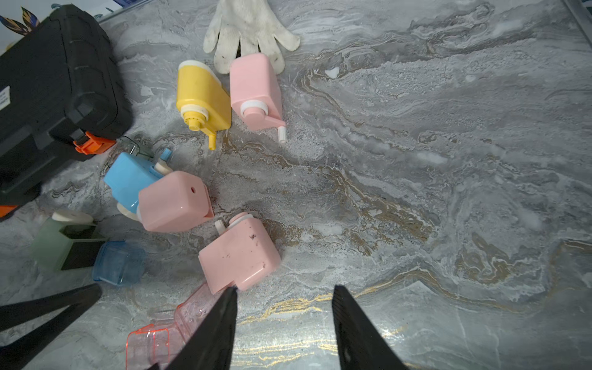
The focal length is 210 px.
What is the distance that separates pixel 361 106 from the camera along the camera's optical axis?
0.306 m

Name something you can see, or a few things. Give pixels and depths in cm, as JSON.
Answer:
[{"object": "green sharpener", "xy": [60, 247], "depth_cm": 29.8}, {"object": "white glove", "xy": [250, 29], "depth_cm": 34.7}]

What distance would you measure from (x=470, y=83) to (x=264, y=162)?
0.301m

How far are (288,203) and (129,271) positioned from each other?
273 mm

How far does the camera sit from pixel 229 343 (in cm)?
8.4

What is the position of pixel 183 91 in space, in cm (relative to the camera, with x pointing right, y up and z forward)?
(-13.6, 11.1, 27.5)

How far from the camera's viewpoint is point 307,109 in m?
0.324

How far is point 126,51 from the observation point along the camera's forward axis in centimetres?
45.9

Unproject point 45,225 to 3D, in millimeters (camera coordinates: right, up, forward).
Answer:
(-369, -63, 316)

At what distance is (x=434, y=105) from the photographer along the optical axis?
0.282m

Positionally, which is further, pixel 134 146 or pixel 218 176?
pixel 134 146

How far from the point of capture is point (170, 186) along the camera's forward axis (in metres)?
0.252

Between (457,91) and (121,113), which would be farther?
(121,113)

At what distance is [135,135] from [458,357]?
560 millimetres

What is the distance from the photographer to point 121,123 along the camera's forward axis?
1.226 feet

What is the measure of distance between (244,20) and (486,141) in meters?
0.393

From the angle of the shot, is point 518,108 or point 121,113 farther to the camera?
point 121,113

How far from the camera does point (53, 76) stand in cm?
36.2
